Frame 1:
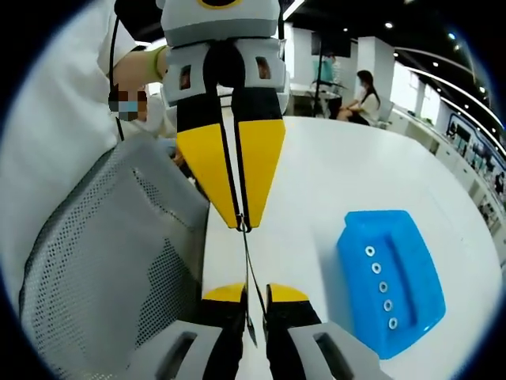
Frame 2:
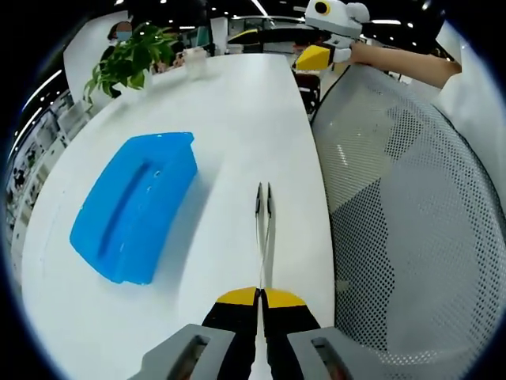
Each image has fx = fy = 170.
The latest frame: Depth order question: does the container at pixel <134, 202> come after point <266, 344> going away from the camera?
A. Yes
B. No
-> A. Yes
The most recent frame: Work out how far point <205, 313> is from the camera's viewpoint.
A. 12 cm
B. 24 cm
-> A. 12 cm
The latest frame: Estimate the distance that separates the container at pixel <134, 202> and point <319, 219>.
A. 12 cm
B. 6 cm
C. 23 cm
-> C. 23 cm
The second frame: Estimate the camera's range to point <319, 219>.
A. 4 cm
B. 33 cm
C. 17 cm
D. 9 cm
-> C. 17 cm
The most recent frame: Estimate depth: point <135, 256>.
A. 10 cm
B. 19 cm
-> A. 10 cm
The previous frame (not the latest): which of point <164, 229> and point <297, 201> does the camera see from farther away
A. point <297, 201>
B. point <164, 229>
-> A. point <297, 201>
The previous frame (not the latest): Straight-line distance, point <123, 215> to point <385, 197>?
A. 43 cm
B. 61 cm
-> A. 43 cm
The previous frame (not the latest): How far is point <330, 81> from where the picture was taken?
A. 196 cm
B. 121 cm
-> B. 121 cm
